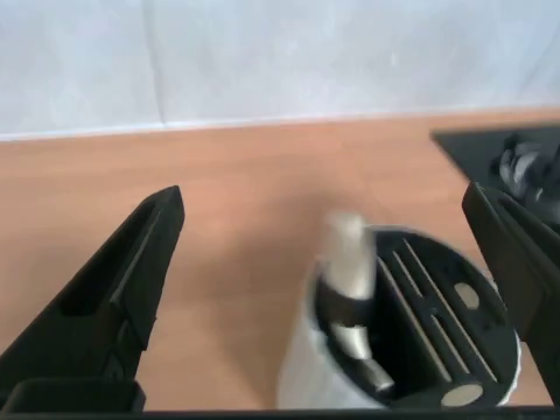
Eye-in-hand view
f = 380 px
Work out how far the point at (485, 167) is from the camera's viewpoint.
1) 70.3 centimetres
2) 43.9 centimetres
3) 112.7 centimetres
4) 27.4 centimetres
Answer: 1)
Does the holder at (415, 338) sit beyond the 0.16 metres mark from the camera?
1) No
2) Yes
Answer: 2)
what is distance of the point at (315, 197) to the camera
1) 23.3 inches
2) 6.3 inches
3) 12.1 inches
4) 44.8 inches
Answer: 1)
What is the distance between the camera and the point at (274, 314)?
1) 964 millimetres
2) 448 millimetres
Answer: 2)
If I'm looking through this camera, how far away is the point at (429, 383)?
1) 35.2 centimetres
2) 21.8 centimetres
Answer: 2)
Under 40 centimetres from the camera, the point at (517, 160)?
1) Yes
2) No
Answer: 2)
